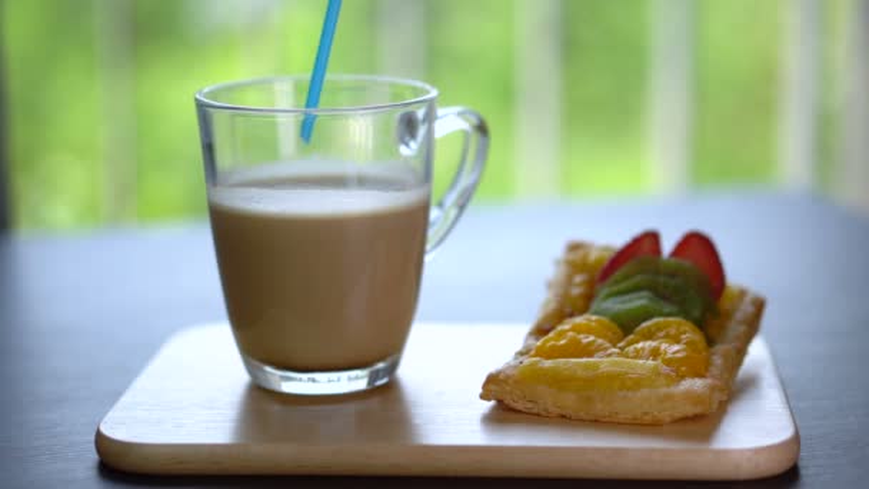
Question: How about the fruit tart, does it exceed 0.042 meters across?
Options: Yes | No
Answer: Yes

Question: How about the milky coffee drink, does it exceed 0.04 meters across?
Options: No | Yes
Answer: Yes

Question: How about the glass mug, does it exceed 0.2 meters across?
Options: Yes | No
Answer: No

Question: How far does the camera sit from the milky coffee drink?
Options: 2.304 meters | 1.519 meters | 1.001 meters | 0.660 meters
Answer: 0.660 meters

